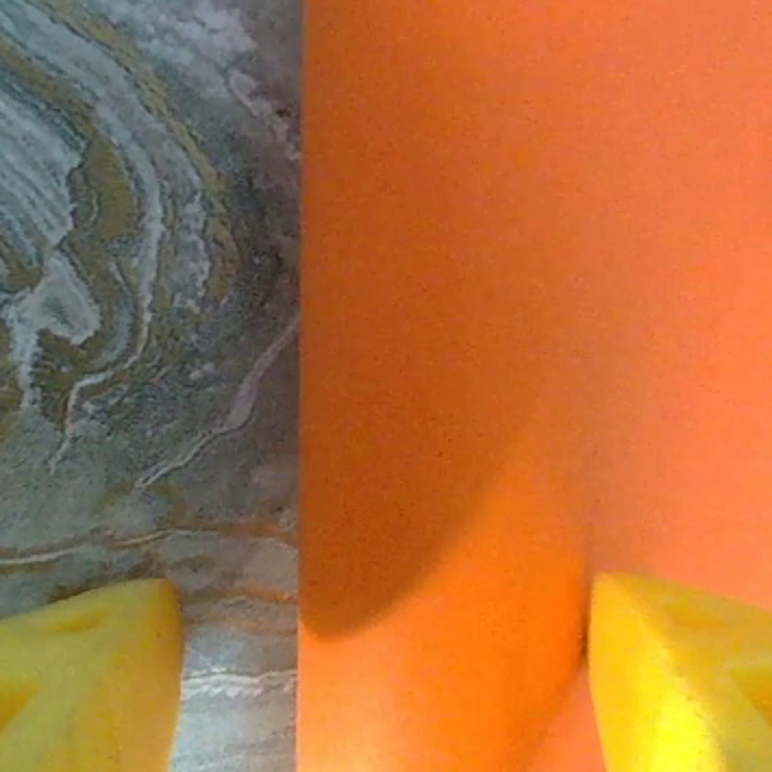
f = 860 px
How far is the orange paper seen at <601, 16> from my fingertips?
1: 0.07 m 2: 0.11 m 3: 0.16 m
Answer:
1
